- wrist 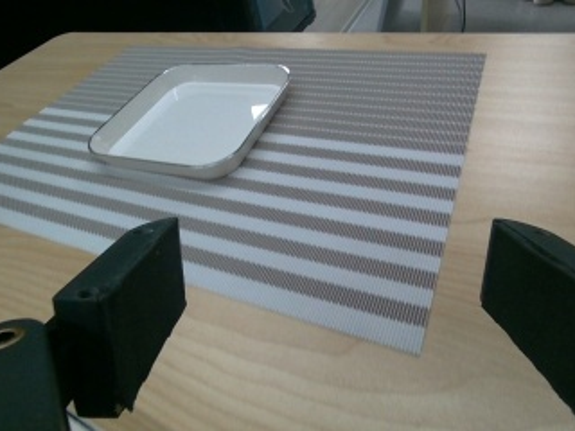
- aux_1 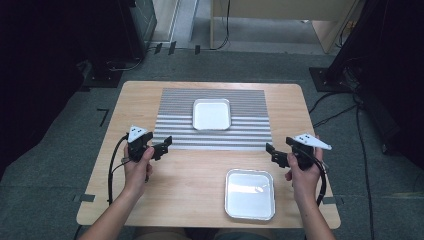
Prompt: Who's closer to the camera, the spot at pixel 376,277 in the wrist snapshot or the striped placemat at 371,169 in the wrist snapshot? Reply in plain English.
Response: Should be the spot at pixel 376,277 in the wrist snapshot.

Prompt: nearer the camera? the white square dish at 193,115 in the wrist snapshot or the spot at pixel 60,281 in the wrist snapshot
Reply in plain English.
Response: The spot at pixel 60,281 in the wrist snapshot, by the look of it.

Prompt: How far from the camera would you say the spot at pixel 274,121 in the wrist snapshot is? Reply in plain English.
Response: Close to 344 mm.

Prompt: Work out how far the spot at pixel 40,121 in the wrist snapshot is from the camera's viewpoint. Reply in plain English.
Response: Approximately 433 mm.

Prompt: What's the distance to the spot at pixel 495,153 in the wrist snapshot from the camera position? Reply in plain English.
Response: Around 264 mm.

